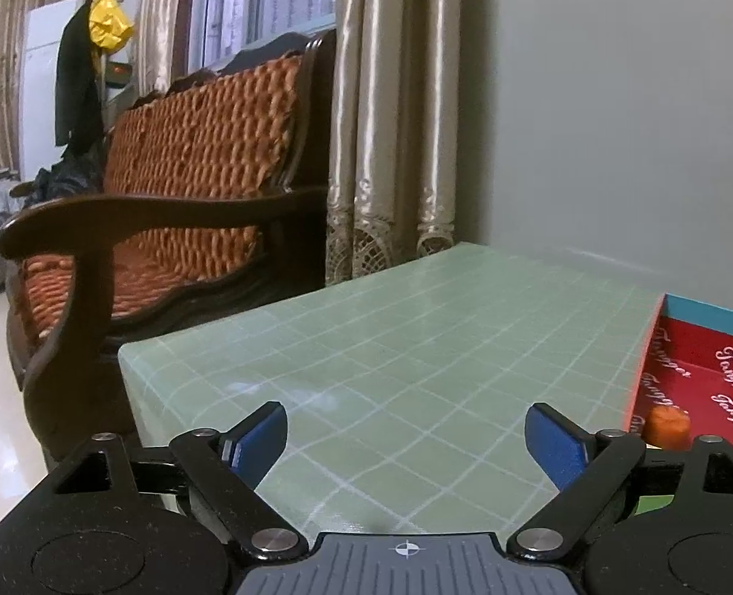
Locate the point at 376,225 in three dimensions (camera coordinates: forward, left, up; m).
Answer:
(0.709, -0.015, 0.113)

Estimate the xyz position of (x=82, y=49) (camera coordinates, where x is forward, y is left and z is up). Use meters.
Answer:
(1.634, 1.410, 1.189)

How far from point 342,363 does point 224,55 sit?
1770mm

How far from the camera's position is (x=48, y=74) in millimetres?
1826

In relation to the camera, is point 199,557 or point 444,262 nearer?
point 199,557

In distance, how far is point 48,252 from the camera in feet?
1.610

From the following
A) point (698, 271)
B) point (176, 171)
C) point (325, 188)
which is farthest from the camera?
point (176, 171)

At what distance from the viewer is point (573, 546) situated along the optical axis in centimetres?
5.6

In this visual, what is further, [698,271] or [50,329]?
[50,329]

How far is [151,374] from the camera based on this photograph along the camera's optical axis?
0.310 m

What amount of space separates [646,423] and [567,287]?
307 mm

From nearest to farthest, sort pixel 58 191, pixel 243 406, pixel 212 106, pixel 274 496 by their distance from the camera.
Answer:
1. pixel 274 496
2. pixel 243 406
3. pixel 212 106
4. pixel 58 191

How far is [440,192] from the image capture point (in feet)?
2.315

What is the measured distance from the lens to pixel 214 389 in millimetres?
291

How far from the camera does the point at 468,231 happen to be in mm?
770

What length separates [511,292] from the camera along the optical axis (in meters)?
0.485

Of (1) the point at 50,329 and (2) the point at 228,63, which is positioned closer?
(1) the point at 50,329

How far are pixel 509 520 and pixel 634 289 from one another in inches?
17.39

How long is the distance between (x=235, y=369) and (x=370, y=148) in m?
0.464

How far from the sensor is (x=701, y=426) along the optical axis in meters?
0.237

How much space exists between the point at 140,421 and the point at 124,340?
0.347 m

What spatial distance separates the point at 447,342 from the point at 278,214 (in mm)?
462

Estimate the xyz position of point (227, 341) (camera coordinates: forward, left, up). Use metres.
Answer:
(0.359, 0.114, -0.036)
